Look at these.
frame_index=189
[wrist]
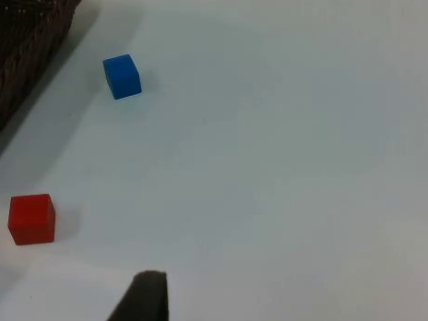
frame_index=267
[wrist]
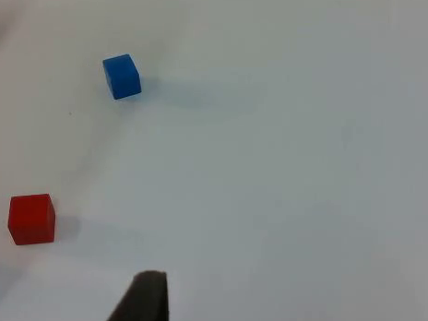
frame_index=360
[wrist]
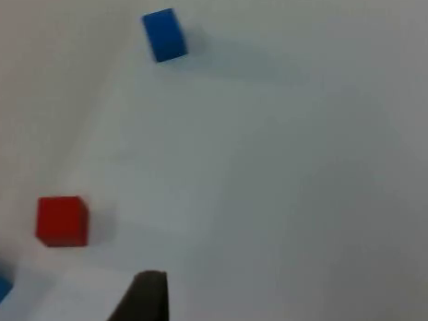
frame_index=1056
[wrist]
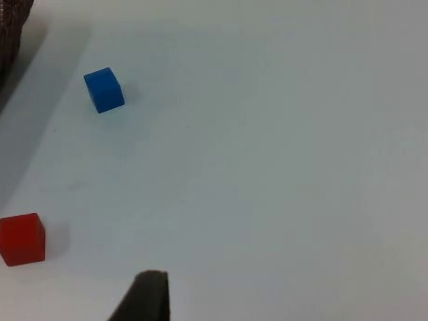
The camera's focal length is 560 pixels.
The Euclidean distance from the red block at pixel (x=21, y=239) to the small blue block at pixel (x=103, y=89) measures 6.8 in.
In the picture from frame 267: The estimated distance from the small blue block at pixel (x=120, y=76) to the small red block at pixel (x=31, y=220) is 6.8 in.
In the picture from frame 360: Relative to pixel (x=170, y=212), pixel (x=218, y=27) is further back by 2.8 in.
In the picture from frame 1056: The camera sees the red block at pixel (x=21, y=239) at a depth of 16.6 in.
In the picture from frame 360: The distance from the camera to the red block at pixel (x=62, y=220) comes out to 14.9 in.
